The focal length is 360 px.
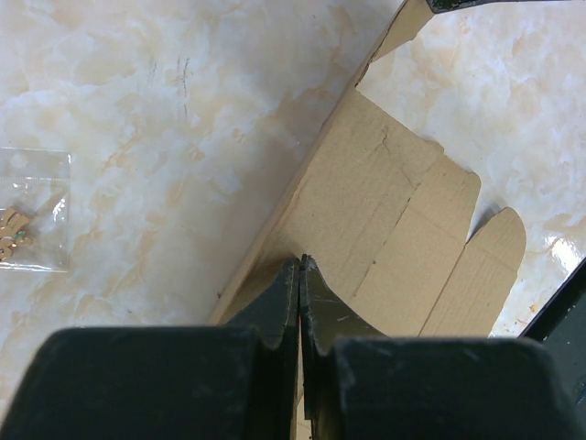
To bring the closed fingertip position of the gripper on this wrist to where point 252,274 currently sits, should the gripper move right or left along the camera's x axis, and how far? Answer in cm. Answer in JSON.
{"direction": "left", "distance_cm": 1.9}

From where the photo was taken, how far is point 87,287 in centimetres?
21.1

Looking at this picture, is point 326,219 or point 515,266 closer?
point 326,219

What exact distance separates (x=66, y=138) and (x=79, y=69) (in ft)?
0.135

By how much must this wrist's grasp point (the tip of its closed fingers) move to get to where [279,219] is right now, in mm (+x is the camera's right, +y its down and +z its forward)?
(-8, -20, 1)

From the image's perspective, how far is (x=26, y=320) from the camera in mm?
204

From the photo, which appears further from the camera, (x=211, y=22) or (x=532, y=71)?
(x=532, y=71)

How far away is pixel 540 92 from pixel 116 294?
13.66 inches

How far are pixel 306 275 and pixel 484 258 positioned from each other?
0.685ft

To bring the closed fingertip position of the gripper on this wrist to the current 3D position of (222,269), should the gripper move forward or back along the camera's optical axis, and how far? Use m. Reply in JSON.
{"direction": "forward", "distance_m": 0.081}

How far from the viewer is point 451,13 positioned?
0.863 ft

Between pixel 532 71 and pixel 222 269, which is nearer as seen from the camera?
pixel 222 269

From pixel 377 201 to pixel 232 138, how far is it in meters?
0.113

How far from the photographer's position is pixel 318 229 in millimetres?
153

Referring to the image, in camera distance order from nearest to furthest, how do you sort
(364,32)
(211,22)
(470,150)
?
(211,22), (364,32), (470,150)

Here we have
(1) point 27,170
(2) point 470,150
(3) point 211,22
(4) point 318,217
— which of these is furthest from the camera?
(2) point 470,150

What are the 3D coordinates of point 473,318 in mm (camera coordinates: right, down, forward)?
(136, 75, 274)

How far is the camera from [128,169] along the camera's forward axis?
0.702ft

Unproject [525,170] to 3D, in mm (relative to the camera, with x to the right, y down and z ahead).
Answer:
(183, -40, 284)

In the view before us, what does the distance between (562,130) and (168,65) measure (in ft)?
1.011

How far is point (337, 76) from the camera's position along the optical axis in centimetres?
24.3

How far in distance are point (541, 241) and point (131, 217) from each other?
1.022 feet

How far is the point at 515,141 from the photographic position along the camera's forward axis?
28.1 centimetres

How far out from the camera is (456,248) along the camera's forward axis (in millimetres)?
269

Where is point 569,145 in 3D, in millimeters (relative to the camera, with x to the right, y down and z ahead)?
(226, -63, 294)

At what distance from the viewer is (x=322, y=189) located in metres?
0.153

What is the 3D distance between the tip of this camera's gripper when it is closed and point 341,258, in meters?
0.020
